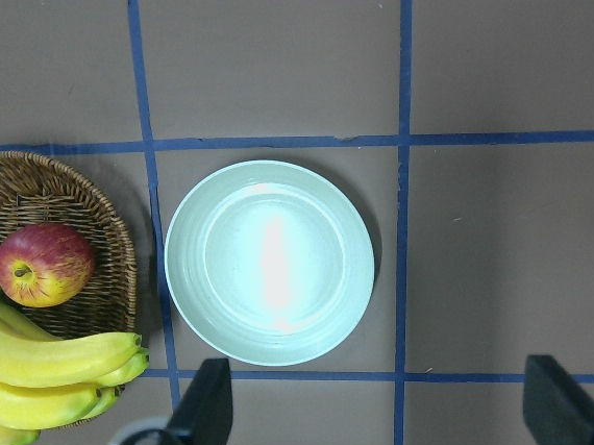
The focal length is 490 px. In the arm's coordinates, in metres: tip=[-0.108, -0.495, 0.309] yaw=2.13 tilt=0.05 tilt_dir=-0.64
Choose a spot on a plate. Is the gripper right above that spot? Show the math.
Plate: at (269, 265)
Where the gripper would land: (376, 216)
Error right in the picture ≈ -0.103 m
Error up in the picture ≈ -0.045 m
Picture right, in the arm's axes = (cos(yaw), sin(yaw)) = (cos(2.13), sin(2.13)) = (-0.531, 0.848)
Picture up, in the arm's axes = (-sin(yaw), cos(yaw)) = (-0.848, -0.531)
Move = error right × picture right + error up × picture up = -0.103 × (-0.531, 0.848) + (-0.045) × (-0.848, -0.531) = (0.093, -0.063) m
Goal = tip + move = (-0.108, -0.495) + (0.093, -0.063) = (-0.015, -0.558) m
Distance to move = √(0.093² + (-0.063)²) = 0.112 m
Lined up (within 0.02 m)? 0.112 ≥ 0.02, so no
